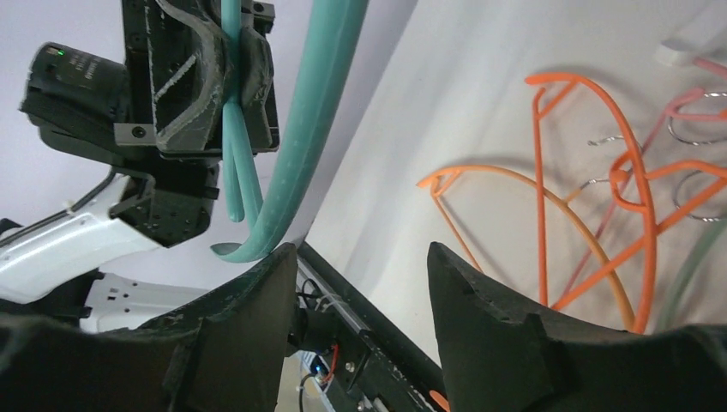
[request] Which way should I jog the tool to line it up with the metal hook @ (710, 94), left or right?
[reply] right
[request] Estimate the left/right move needed to align the gripper with the teal bar @ (337, 16). Measure in cm.
[reply] left: 0.3 cm
[request] how far do the fingers have to go forward to get to the metal hook @ (710, 94)
Measure in cm.
[reply] roughly 18.3 cm
